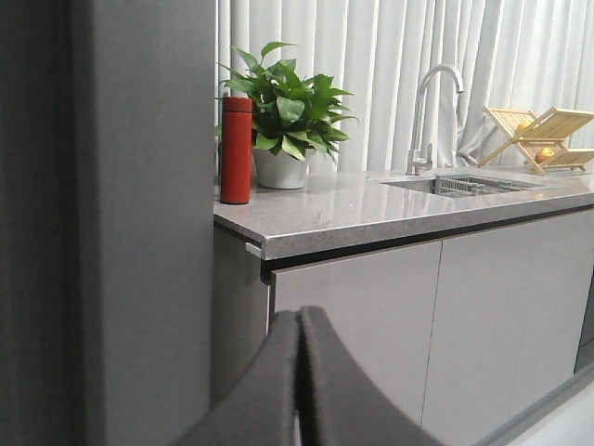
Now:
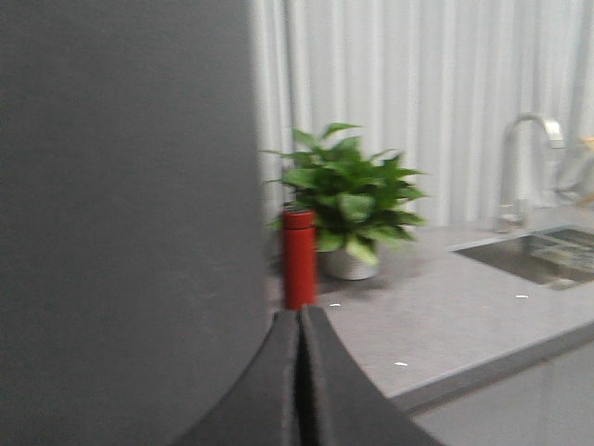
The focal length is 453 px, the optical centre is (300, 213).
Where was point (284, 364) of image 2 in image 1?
on the gripper
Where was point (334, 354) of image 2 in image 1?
on the gripper
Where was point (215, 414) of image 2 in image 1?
on the gripper
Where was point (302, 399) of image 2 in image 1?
on the gripper
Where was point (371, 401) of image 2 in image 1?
on the gripper
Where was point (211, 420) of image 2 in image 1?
on the gripper
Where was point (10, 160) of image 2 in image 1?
out of view
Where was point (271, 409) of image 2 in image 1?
on the gripper
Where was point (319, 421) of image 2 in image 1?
on the gripper
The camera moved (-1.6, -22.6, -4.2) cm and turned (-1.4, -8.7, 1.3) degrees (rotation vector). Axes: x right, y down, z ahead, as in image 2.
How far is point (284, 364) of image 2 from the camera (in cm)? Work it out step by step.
Same point in image 1: it moves with the camera, so can't triangulate
Estimated depth ≈ 8.5 cm
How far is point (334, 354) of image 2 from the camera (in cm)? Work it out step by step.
Same point in image 1: it moves with the camera, so can't triangulate
Estimated depth ≈ 8.9 cm
